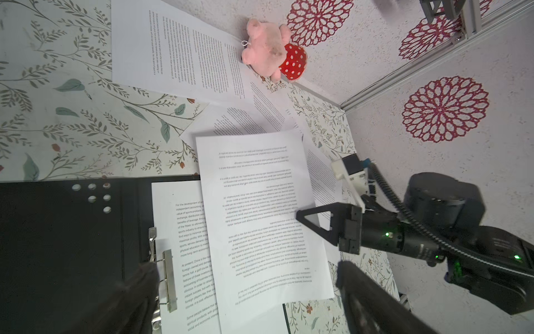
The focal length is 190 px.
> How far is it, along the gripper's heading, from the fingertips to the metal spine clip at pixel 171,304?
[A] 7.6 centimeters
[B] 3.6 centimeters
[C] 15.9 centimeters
[A]
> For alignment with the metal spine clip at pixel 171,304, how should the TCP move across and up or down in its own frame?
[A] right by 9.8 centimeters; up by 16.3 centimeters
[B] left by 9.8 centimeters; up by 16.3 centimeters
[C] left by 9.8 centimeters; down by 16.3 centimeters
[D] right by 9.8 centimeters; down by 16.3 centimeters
[C]
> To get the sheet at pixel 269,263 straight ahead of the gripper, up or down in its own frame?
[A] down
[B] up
[A]
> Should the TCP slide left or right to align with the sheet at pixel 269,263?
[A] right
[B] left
[A]
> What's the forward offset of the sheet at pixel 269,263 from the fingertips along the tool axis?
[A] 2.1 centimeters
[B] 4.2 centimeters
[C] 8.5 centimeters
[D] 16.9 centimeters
[D]
